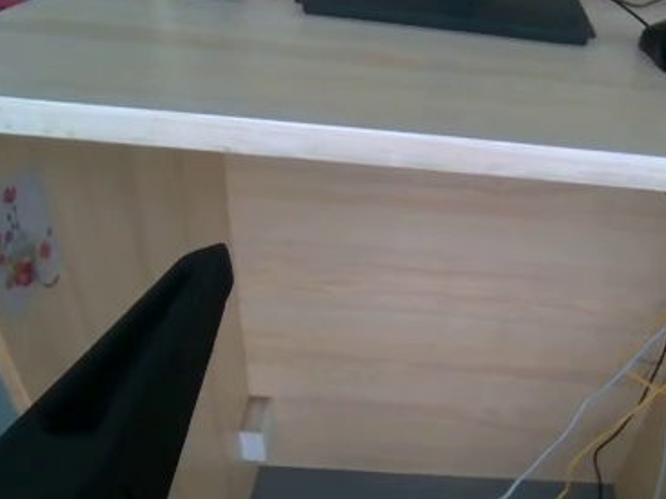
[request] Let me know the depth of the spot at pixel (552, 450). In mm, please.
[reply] 1022 mm
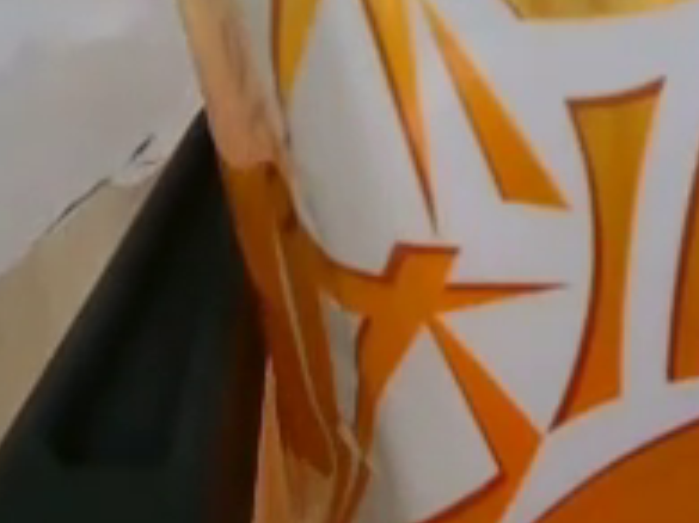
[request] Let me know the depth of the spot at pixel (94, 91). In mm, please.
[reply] 161 mm
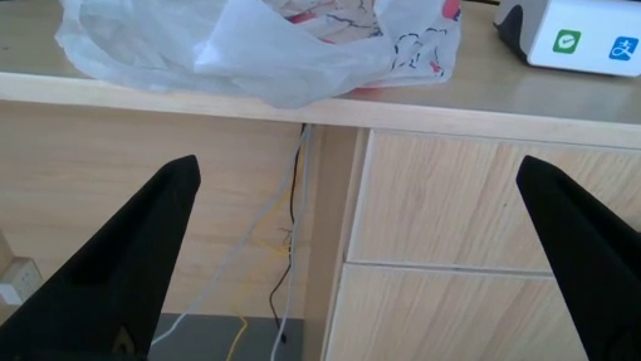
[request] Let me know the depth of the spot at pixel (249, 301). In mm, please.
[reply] 1095 mm
